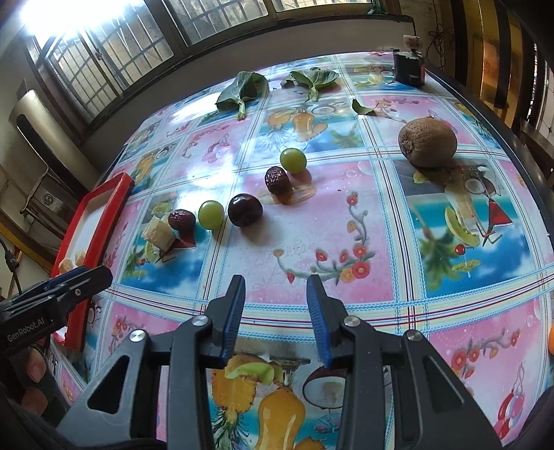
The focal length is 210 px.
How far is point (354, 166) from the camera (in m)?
0.178
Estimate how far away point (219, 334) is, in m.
0.071
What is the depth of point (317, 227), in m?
0.157
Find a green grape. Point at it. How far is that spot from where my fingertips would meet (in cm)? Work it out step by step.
Where the fingertips would meet: at (276, 286), depth ~ 12.9 cm
Green grape: at (293, 158), depth ~ 18.1 cm
Ahead = object depth - fingertip depth = 18.1 - 12.9 = 5.2 cm
Right of the fingertips ~ 1.6 cm
Down from the fingertips ~ -9.8 cm
Distance = sqrt(ahead**2 + right**2 + down**2) = sqrt(5.2**2 + 1.6**2 + (-9.8)**2) = 11.2 cm
